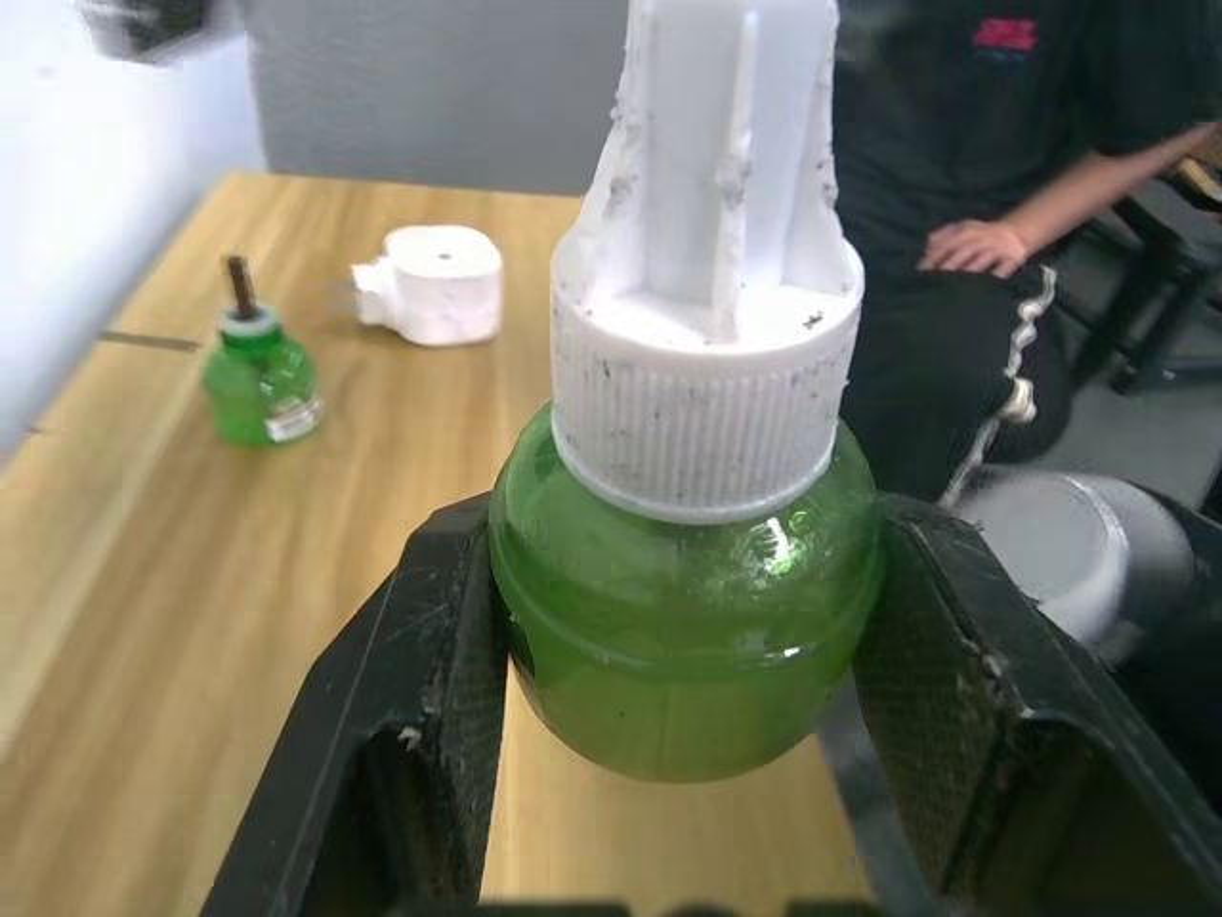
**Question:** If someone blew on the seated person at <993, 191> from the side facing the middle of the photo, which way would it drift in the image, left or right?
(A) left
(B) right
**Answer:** B

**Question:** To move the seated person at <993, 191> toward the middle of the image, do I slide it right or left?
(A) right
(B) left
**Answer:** B

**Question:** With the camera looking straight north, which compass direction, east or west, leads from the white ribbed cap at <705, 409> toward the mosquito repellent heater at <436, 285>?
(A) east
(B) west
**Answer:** B

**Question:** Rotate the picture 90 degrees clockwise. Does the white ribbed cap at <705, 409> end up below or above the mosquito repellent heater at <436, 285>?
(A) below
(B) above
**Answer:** A

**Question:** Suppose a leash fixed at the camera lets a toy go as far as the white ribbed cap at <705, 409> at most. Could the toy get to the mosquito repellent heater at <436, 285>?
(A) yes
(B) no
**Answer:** B

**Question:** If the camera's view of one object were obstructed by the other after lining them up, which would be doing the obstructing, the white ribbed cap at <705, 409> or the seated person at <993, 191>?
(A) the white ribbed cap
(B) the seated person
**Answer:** A

